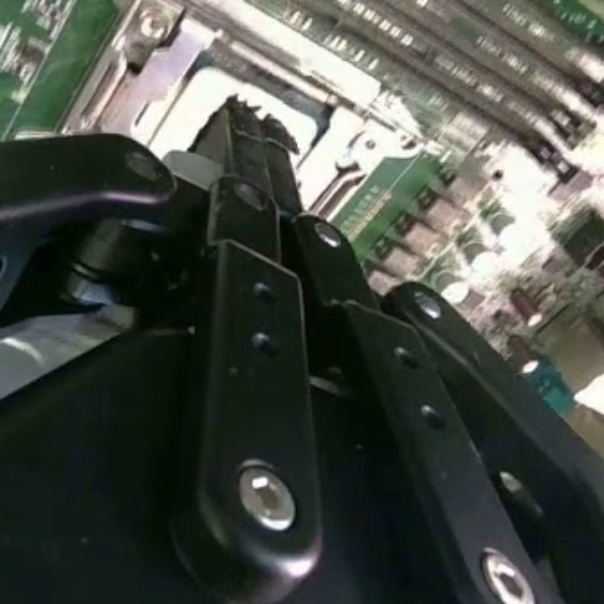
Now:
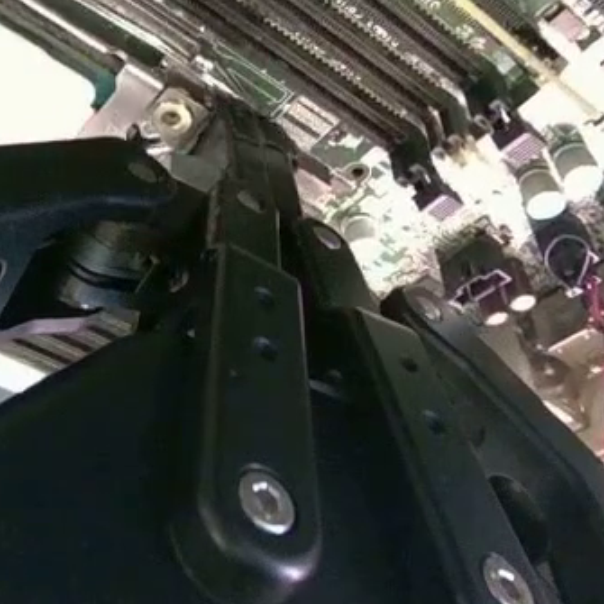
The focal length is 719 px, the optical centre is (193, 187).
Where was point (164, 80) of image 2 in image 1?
[364, 115]
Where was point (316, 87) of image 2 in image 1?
[471, 107]
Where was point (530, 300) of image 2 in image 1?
out of view
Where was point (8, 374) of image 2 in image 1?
hidden
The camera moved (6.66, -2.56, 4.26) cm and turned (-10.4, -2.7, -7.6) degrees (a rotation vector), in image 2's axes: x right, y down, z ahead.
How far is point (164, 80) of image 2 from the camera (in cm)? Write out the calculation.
Match in image 1: (364, 115)
Lens distortion: small
Corrected for the turn = (364, 115) rotated by (10.4, 2.7, 7.6) degrees = (424, 5)
Parallax in x = 424 - 164 = 260 px
Pixels from centre = 424 - 193 = 231 px
Depth = (focal length * move right - pixels from centre * move ahead) / parallax = (719 * 6.66 - 231 * 4.26) / 260 = (4788.54 - 984.06) / 260 = 3804.48 / 260 = 14.6 cm
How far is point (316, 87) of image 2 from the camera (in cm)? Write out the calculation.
Match in image 1: (471, 107)
Lens distortion: small
Corrected for the turn = (471, 107) rotated by (10.4, 2.7, 7.6) degrees = (538, 11)
Parallax in x = 538 - 316 = 222 px
Pixels from centre = 538 - 193 = 345 px
Depth = (focal length * move right - pixels from centre * move ahead) / parallax = (719 * 6.66 - 345 * 4.26) / 222 = (4788.54 - 1469.7) / 222 = 3318.84 / 222 = 14.9 cm
